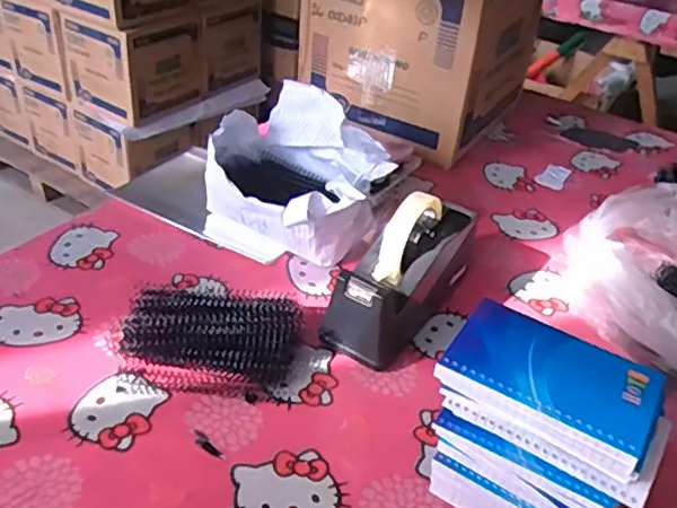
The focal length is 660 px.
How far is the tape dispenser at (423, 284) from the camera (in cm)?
67.5
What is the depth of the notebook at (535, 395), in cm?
43.2
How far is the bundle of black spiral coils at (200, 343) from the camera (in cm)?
62.5
